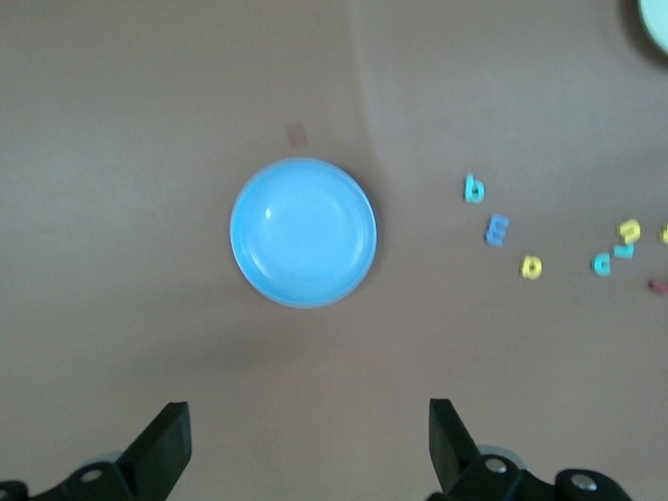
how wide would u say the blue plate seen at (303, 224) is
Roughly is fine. approximately 20 cm
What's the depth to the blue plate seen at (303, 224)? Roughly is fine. approximately 56 cm
